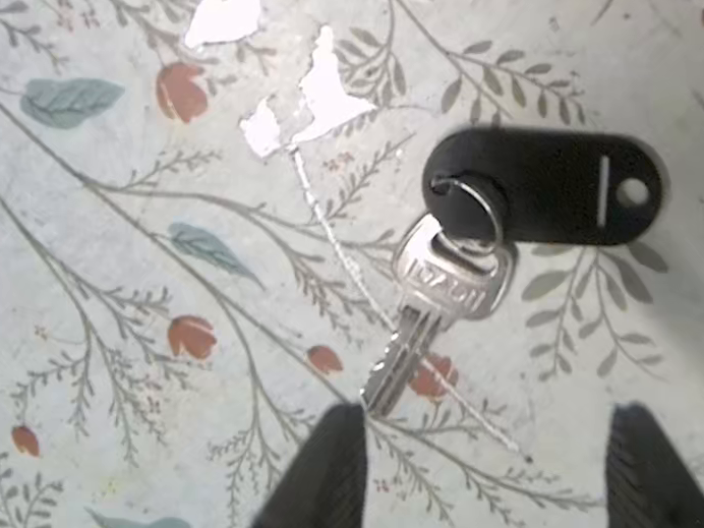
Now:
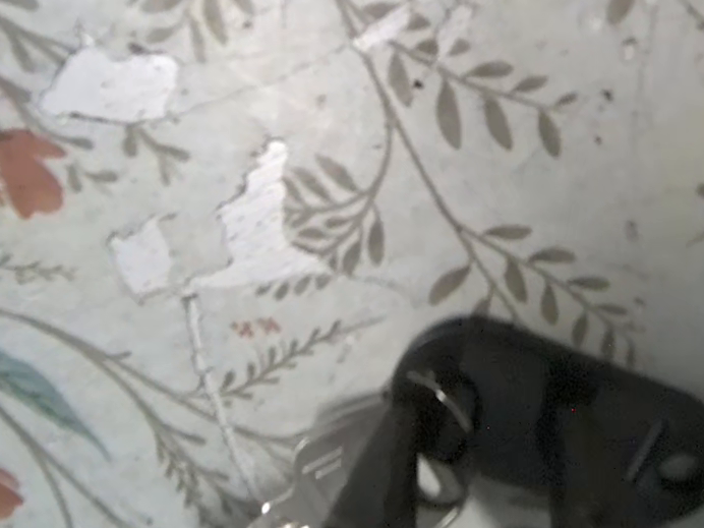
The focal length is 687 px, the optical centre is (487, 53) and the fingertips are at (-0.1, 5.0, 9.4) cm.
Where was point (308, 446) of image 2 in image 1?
[394, 244]
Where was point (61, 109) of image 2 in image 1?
[197, 42]
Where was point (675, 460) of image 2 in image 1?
[629, 186]
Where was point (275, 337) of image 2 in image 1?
[352, 165]
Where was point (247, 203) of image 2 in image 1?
[316, 74]
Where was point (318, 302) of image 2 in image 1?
[373, 132]
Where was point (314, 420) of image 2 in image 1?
[390, 223]
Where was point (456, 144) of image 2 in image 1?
out of view
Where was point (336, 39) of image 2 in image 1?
out of view
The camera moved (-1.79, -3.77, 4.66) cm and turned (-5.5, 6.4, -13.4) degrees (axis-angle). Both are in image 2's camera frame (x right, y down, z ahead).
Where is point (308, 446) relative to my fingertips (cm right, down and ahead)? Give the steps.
In image 1: (394, 244)
Lens distortion: small
Without the rotation = (394, 244) rotated by (5.5, -6.4, 13.4) degrees = (283, 143)
Shift in y = 143 - 446 = -303 px
Pixels from centre = 143 - 53 = 90 px
Depth = (focal length * move down - pixels from centre * move ahead) / shift = (687 * (-3.77) - 90 * 4.66) / (-303) = (-2589.99 - 419.4) / (-303) = -3009.39 / (-303) = 9.9 cm
Right of the camera: about -2.6 cm
Down from the camera: about 5.3 cm
From the fingertips = (right, down, depth) - fingertips = (-2.6, 5.3, 9.9) - (-0.1, 5.0, 9.4) = (-2.5, 0.3, 0.5) cm
Between the fingers? maybe
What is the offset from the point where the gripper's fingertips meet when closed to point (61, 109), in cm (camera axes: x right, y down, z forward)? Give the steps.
In image 1: (197, 42)
Lens distortion: small
Without the rotation = (197, 42) rotated by (5.5, -6.4, 13.4) degrees = (118, -107)
Shift in y = -107 - 109 = -216 px
Pixels from centre = -107 - 53 = -160 px
Depth = (focal length * move down - pixels from centre * move ahead) / shift = (687 * (-3.77) - (-160) * 4.66) / (-216) = (-2589.99 - (-745.6)) / (-216) = -1844.39 / (-216) = 8.5 cm
Right of the camera = (x - centre x) * depth / focal length = (61 - 487) * 8.5 / 687 = -5.3 cm
Down from the camera = (y - centre y) * depth / focal length = (109 - 53) * 8.5 / 687 = 0.7 cm
From the fingertips = (right, down, depth) - fingertips = (-5.3, 0.7, 8.5) - (-0.1, 5.0, 9.4) = (-5.2, -4.3, -0.9) cm
Between the fingers? no
